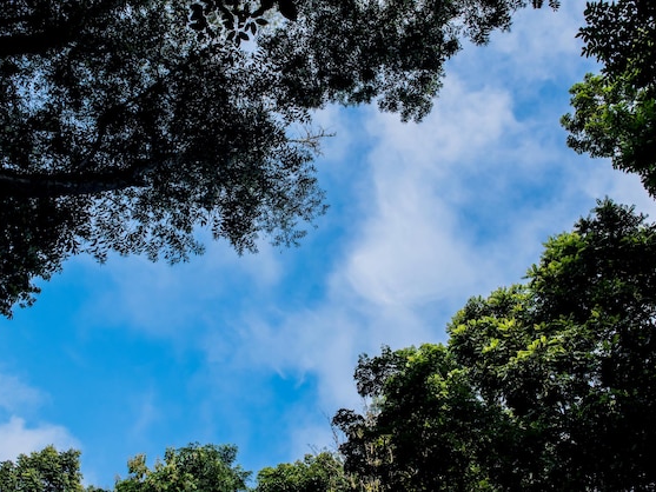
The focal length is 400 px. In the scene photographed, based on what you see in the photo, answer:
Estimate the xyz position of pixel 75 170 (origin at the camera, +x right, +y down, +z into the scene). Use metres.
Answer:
(-6.69, -2.01, 10.49)

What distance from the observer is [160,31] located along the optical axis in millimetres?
13288

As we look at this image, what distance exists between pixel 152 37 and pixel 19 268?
29.0ft

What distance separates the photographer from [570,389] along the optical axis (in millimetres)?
14829

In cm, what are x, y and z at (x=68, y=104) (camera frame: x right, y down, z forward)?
(-882, -483, 1345)

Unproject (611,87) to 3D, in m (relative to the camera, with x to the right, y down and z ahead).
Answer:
(10.90, -6.09, 15.63)

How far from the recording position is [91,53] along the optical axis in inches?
508

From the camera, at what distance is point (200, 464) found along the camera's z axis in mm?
36058

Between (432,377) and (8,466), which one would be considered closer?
(432,377)

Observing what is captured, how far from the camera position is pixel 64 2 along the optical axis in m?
11.7

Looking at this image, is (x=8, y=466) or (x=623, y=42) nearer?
(x=623, y=42)

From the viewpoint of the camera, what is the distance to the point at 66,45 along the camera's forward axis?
1236 cm

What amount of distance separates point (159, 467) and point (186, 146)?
33276mm

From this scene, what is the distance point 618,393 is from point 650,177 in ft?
23.7

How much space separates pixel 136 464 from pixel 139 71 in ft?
114

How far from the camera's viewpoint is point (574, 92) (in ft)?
59.1

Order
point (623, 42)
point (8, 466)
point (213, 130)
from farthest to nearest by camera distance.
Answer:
point (8, 466) → point (213, 130) → point (623, 42)

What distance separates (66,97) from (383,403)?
17.8 m

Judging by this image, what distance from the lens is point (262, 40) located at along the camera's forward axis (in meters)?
13.9

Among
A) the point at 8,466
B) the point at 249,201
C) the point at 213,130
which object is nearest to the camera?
the point at 213,130

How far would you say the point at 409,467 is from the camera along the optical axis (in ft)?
52.8

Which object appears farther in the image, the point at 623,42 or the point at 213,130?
the point at 213,130

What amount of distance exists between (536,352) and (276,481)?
79.9 ft
